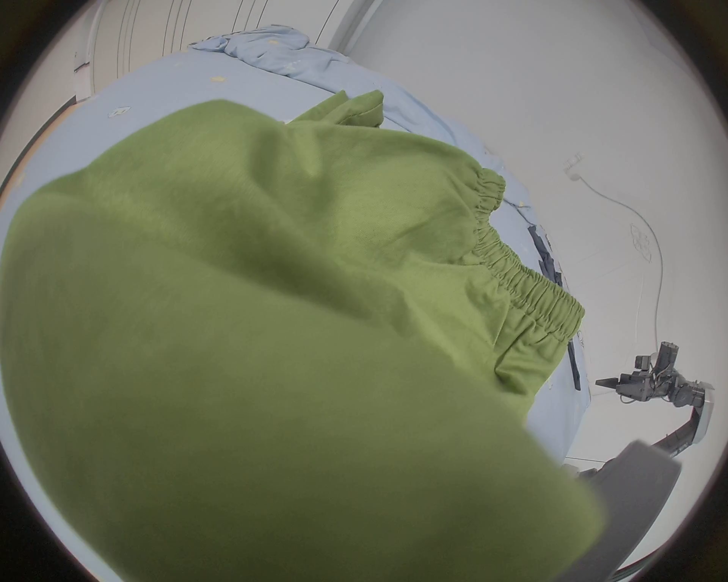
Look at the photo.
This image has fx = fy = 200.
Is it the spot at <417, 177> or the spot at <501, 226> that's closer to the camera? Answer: spot at <417, 177>
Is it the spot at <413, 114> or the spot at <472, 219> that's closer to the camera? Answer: spot at <472, 219>
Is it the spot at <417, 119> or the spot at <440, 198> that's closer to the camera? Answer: spot at <440, 198>
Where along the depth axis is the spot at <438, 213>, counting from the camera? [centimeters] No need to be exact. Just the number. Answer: 11
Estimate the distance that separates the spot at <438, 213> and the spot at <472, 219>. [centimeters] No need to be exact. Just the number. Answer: 3
